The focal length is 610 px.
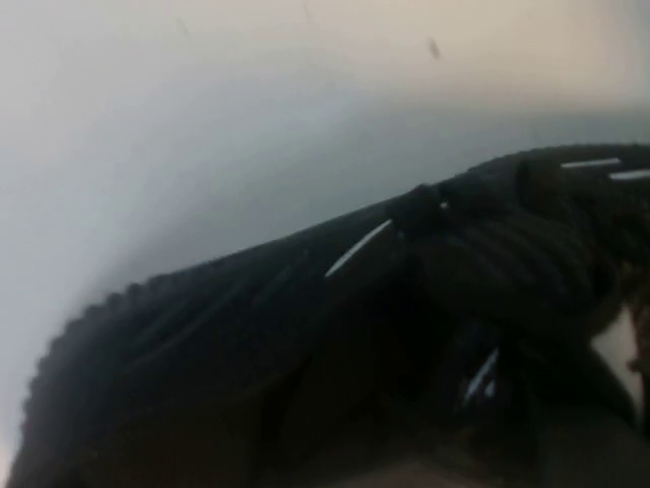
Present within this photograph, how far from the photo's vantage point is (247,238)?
8.43 inches

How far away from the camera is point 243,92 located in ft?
0.71

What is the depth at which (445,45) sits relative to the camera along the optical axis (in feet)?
0.75

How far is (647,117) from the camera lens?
0.24 m

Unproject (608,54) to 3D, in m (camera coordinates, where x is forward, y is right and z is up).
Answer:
(0.238, 0.113, 0.076)

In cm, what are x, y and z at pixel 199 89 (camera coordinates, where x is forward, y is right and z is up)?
(21.5, -4.1, 5.7)

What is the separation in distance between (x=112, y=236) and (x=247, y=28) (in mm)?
87

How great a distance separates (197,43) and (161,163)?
4.4 cm

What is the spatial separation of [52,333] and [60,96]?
3.17 inches

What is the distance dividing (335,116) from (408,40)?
4.0 centimetres

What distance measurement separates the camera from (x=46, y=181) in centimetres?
20.8

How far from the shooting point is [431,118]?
22.6 cm

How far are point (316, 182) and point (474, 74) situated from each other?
0.239 feet

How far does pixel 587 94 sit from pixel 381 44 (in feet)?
0.27

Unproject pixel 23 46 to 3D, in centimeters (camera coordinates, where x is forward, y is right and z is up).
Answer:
(20.9, -9.9, 7.0)

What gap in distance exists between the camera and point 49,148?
209 mm

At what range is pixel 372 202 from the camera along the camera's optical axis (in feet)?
0.72

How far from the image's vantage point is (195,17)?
21.6 cm
